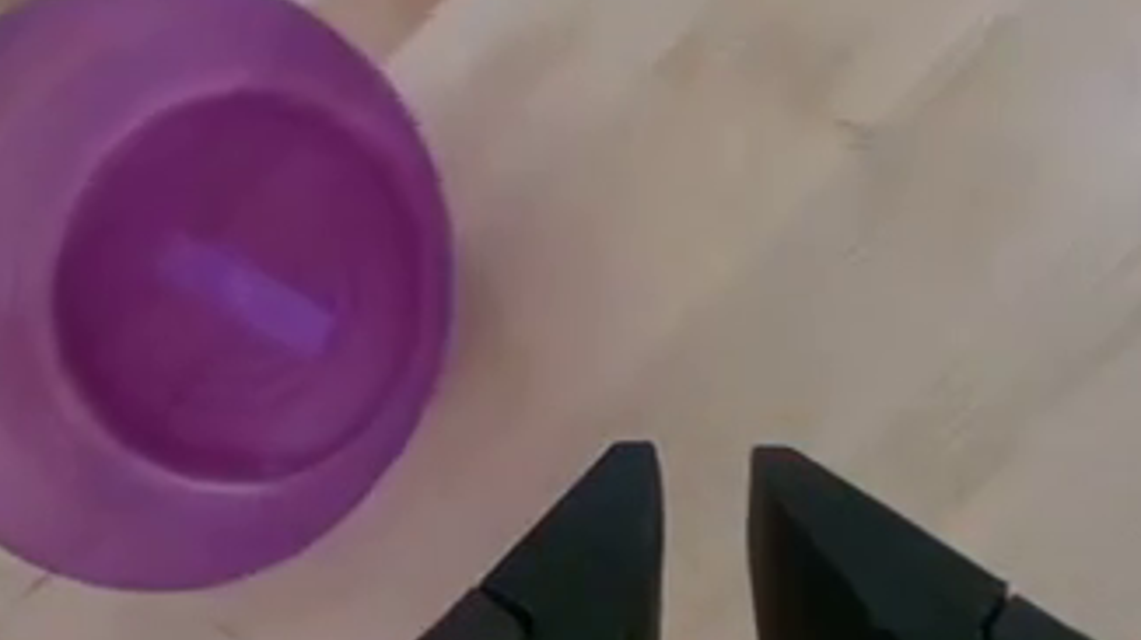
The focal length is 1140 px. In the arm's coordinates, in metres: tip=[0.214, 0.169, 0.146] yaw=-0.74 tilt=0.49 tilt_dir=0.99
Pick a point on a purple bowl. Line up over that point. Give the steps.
Purple bowl: pixel (159, 232)
Spot straight below the gripper: (703, 495)
Error right in the image ≈ -0.131 m
Error up in the image ≈ 0.063 m
Image right, in the arm's axes = (cos(yaw), sin(yaw)) = (cos(-0.74), sin(-0.74)) = (0.738, -0.674)
Image up, in the arm's axes = (-sin(yaw), cos(yaw)) = (0.674, 0.738)
Move = error right × image right + error up × image up = -0.131 × (0.738, -0.674) + 0.063 × (0.674, 0.738) = (-0.054, 0.135) m
New position = tip + move = (0.214, 0.169) + (-0.054, 0.135) = (0.160, 0.304) m
Length of the move = √((-0.054)² + 0.135²) = 0.145 m
Lined up to begin with (within 0.02 m)? 0.145 ≥ 0.02, so no
